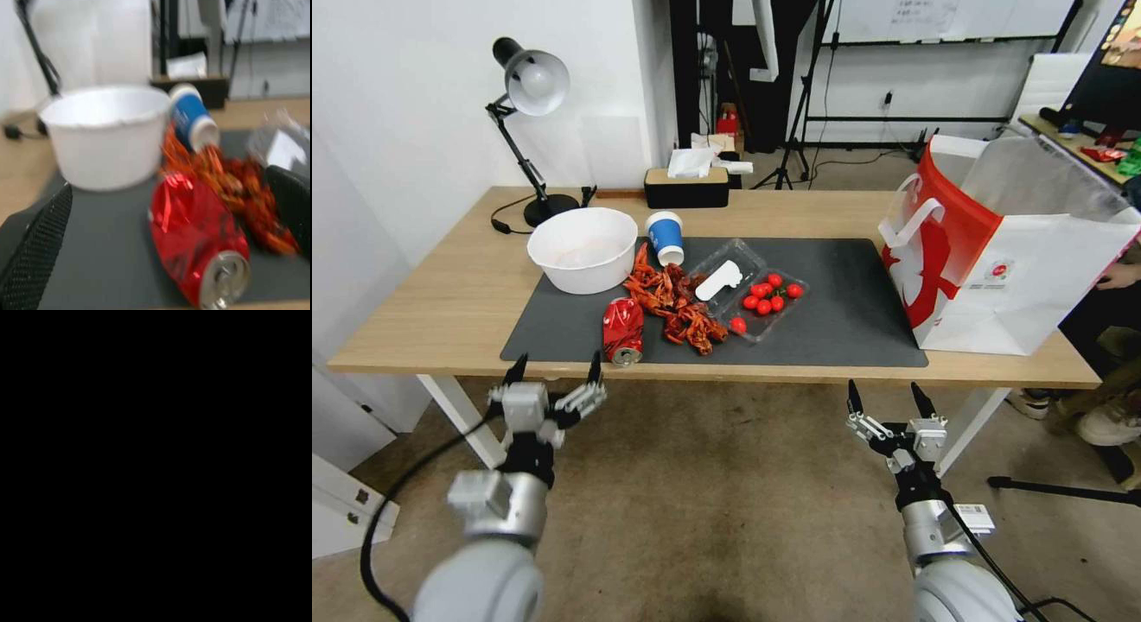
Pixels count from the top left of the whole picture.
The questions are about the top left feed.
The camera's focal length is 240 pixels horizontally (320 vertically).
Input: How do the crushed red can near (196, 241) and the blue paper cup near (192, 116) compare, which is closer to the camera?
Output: the crushed red can
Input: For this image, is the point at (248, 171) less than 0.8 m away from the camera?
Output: yes
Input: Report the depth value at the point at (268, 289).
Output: 0.227 m
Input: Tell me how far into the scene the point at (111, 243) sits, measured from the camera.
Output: 0.284 m
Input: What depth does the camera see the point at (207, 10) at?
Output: 1.348 m
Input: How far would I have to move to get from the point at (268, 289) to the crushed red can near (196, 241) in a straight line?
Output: 0.076 m
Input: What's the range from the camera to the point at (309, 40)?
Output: 2.592 m
